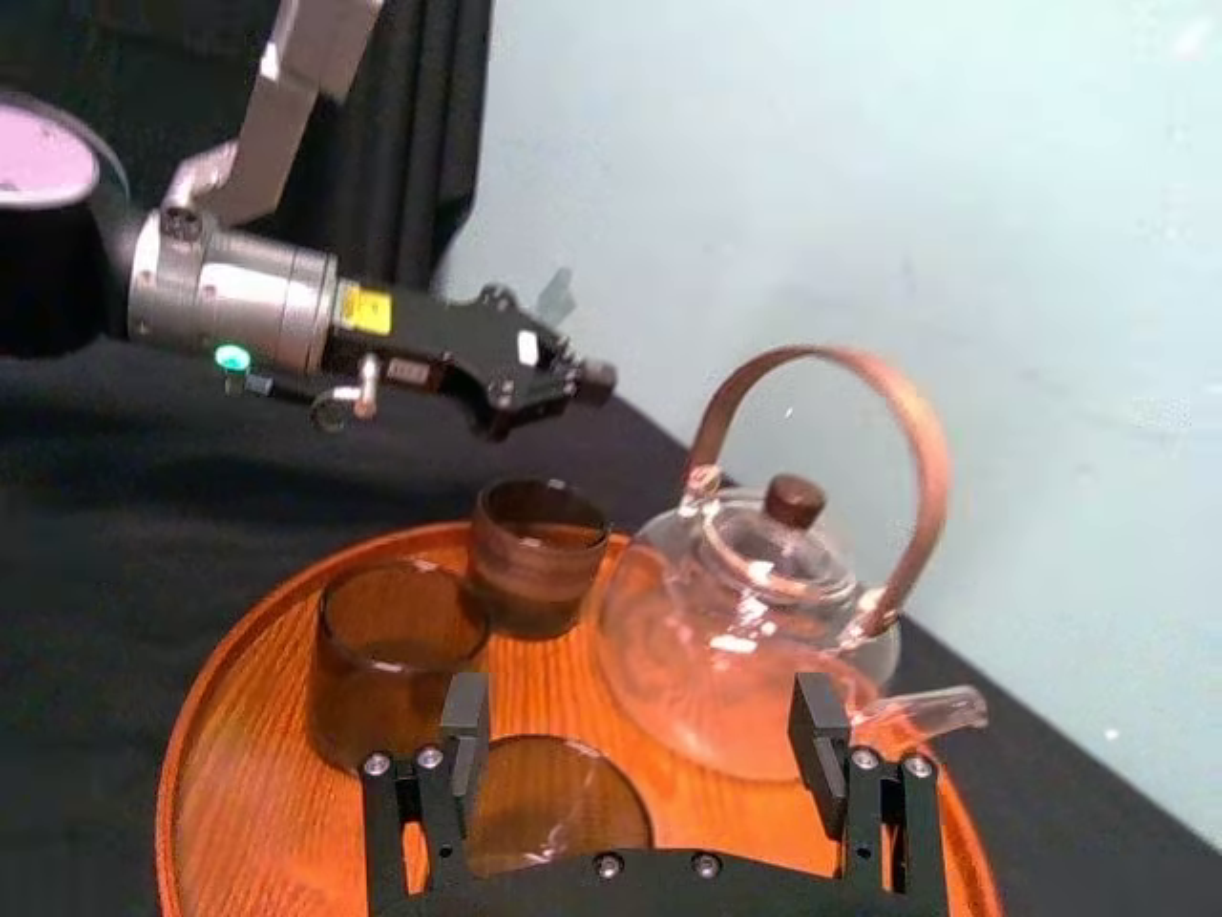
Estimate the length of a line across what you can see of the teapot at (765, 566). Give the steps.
Actual size ≈ 14.8 cm
Endpoints: (608, 589), (937, 541)
Size in the image = √((937 - 608)² + (589 - 541)²) = 332 px
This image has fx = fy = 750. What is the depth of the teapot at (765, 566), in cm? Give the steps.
Depth = focal length × actual size / size in the image = 750 × 14.8 / 332 = 33.4 cm
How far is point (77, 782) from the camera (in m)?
0.264
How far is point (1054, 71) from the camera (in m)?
0.444
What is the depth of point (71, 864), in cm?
24.0
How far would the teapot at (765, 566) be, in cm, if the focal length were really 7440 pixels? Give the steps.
Depth = focal length × actual size / size in the image = 7440 × 14.8 / 332 = 331.7 cm
